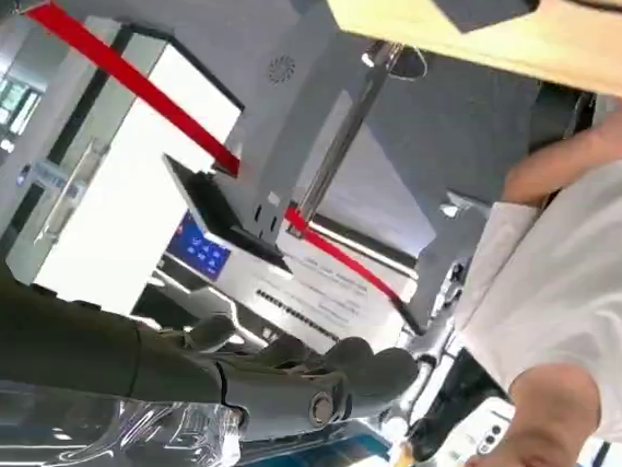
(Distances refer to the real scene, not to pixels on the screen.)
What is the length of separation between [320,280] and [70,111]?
5.061m

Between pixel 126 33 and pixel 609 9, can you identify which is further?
pixel 126 33

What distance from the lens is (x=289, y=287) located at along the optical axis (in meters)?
7.915

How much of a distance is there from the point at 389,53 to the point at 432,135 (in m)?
0.835

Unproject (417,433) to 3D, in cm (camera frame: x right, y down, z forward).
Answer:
(40.2, 76.5, 183.3)

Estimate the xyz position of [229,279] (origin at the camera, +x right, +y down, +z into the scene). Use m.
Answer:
(-1.456, 0.807, 8.304)

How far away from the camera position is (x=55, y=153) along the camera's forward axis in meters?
3.333

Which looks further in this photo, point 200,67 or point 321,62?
point 200,67

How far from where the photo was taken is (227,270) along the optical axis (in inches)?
328.23

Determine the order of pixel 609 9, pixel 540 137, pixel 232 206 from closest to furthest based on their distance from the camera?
pixel 609 9
pixel 540 137
pixel 232 206

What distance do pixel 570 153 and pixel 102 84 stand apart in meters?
3.346

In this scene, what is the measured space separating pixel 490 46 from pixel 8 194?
151.40 inches

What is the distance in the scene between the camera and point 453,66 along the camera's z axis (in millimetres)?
1988

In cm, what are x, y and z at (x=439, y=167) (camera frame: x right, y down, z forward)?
(84.4, -43.4, 316.5)

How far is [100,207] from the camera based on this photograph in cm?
320.1

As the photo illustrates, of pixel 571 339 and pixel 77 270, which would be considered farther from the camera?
pixel 77 270

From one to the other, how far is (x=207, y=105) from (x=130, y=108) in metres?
0.738

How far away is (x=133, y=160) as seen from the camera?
10.825 feet

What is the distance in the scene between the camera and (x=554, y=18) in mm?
367

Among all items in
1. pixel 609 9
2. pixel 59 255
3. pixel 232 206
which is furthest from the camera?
pixel 59 255

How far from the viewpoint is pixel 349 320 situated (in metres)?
7.479

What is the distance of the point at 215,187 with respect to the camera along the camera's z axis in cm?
138.6

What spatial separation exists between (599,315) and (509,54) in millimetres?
547
